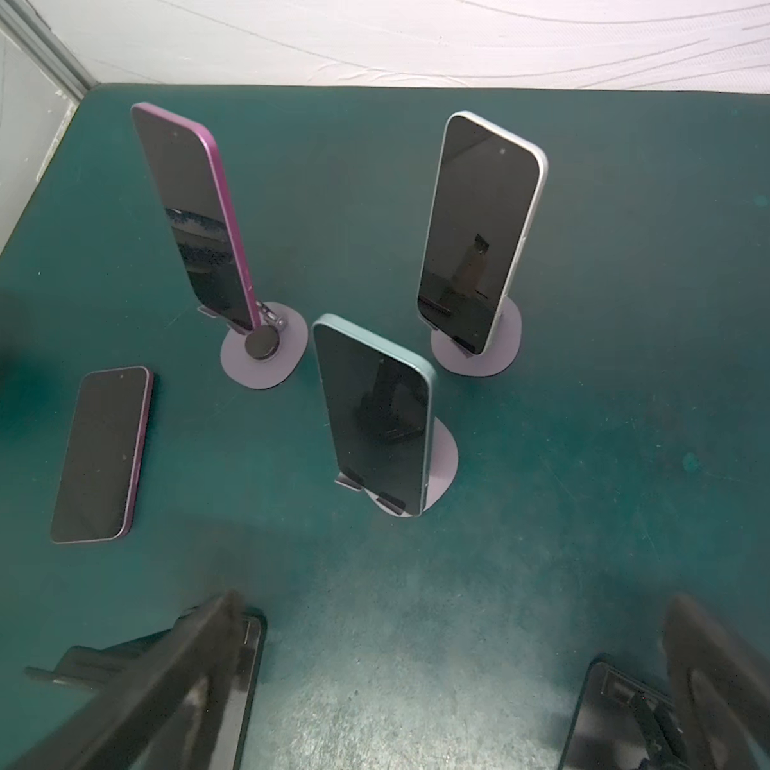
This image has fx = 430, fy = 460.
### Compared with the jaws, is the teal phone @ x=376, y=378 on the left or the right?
Left.

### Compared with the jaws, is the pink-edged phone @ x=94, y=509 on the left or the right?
Left.

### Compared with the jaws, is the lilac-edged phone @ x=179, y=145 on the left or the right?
Left.

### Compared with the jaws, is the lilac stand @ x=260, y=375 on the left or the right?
Left.

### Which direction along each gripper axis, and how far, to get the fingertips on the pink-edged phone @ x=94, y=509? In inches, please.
Left by 12.5 inches, down by 7.3 inches and forward by 9.0 inches.

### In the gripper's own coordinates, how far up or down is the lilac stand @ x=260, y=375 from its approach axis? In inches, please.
Down by 3.9 inches.

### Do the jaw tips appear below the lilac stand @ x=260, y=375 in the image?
Yes.

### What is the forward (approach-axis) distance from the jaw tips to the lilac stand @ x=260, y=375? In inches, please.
12.1 inches.

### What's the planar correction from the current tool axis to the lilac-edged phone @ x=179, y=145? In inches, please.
Left by 6.6 inches and up by 3.4 inches.

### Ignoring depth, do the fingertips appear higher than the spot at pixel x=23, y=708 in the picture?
Yes.

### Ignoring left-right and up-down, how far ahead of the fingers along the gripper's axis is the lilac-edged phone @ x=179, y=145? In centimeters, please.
23.4 centimeters.

